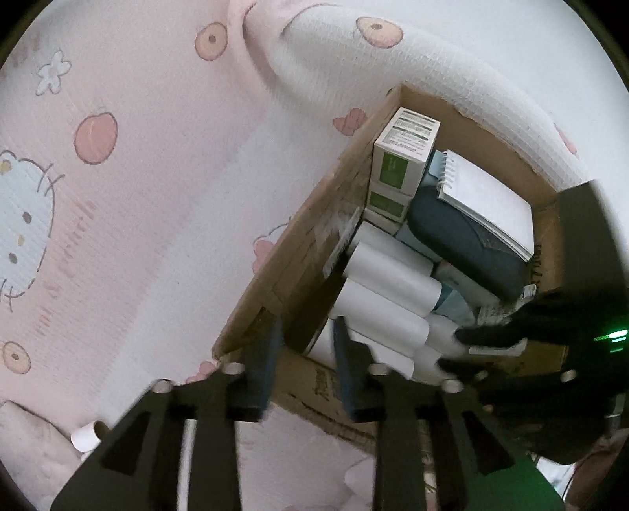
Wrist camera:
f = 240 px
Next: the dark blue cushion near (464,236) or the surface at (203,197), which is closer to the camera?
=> dark blue cushion near (464,236)
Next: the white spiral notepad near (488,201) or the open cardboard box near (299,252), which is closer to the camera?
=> open cardboard box
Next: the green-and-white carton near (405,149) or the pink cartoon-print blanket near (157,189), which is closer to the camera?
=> green-and-white carton
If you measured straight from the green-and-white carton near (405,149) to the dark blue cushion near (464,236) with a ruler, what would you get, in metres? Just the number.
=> 0.088
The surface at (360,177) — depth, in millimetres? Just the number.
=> 182
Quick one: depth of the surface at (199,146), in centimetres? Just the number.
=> 27.3
